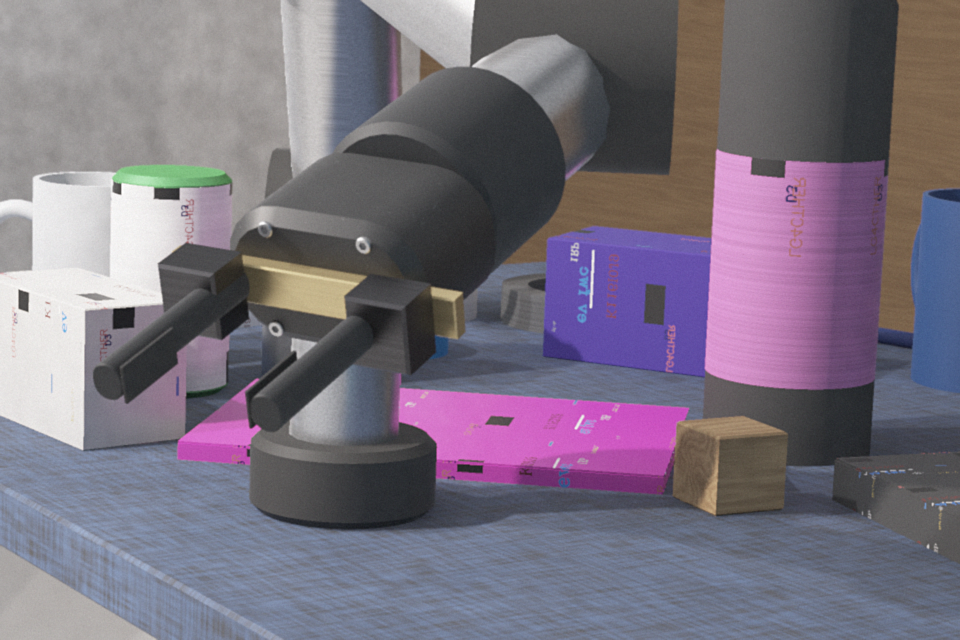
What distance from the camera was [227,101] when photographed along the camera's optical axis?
212.13 inches

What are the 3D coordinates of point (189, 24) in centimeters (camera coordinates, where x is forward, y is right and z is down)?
(529.6, -59.5, -60.5)

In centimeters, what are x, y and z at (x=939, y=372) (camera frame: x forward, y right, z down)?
(152.2, 27.1, 3.1)

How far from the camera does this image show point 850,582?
43.27 inches

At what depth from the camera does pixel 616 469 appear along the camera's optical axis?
1249 millimetres

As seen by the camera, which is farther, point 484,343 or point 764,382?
point 484,343

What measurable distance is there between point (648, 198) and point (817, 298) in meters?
3.919

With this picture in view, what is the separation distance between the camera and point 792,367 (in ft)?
4.275

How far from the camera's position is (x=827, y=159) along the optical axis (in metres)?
1.285

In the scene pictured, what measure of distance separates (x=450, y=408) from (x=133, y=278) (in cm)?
18.8

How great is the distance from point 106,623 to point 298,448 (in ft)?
9.659

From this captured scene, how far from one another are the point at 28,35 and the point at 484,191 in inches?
172.08

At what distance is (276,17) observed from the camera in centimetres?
543.7

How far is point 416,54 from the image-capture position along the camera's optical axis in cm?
570.2

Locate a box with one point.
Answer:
(628,299)

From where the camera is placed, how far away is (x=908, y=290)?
4.716 meters

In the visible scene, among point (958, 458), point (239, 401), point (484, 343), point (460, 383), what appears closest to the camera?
point (958, 458)

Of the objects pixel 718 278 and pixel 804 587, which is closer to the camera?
pixel 804 587
